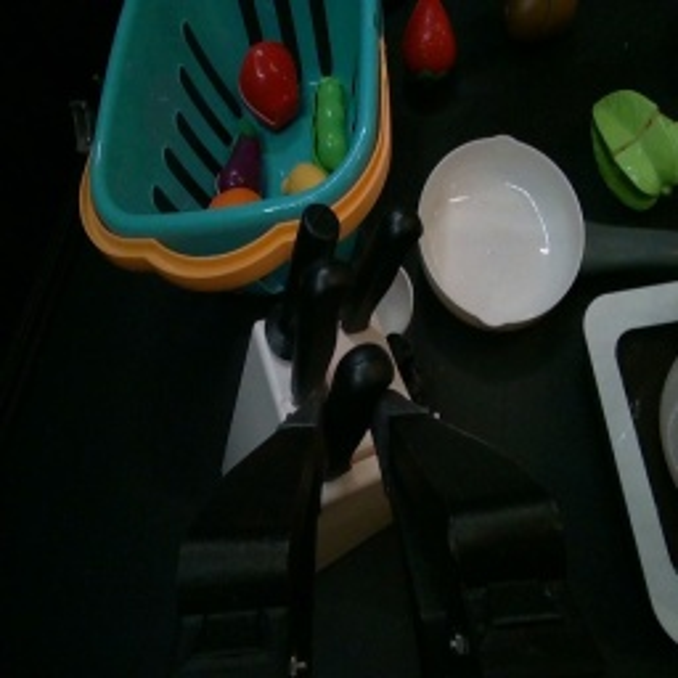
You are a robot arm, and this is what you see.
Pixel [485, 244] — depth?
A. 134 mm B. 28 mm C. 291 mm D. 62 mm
C.
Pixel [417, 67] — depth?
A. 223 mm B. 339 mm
B.
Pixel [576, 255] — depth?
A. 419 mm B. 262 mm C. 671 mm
B.
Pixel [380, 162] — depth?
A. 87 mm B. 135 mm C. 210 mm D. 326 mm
C.
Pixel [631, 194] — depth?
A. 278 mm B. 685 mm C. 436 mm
A.
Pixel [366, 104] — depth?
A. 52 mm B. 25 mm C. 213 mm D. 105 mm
C.
